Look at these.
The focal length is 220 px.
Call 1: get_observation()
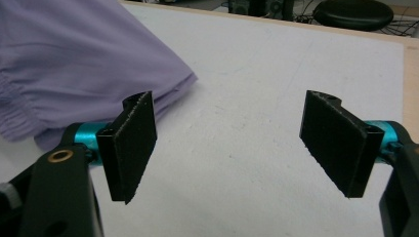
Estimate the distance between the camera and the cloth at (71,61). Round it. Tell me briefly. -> The camera is 9 in from the cloth at (71,61).
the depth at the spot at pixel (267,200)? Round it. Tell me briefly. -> Roughly 7 in from the viewpoint.
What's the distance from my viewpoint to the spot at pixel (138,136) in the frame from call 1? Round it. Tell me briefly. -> I'd say 4 in.
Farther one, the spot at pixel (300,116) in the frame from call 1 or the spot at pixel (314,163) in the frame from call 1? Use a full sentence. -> The spot at pixel (300,116) in the frame from call 1 is farther.
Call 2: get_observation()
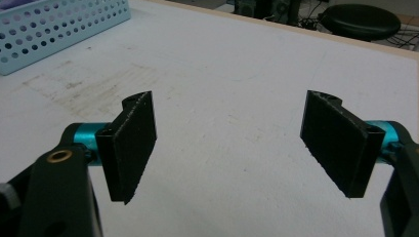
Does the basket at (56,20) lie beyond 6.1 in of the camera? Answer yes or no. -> yes
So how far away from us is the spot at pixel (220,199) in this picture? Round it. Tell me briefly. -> Looks like 8 in.
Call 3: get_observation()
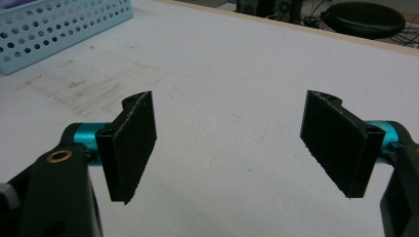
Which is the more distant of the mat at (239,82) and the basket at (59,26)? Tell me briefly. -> The basket.
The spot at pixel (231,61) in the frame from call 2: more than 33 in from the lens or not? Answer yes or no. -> no
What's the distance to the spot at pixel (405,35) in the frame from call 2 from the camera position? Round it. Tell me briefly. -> Estimated at 60 in.
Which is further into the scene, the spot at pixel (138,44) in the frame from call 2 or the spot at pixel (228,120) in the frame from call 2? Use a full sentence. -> The more distant is the spot at pixel (138,44) in the frame from call 2.
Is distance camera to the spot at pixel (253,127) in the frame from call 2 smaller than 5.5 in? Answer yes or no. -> no
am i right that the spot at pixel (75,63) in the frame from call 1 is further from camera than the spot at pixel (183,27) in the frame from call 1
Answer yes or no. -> no
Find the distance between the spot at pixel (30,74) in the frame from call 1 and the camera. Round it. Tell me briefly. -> The depth is 9 in.
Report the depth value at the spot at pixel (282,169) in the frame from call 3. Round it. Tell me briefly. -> Depth: 8 in.
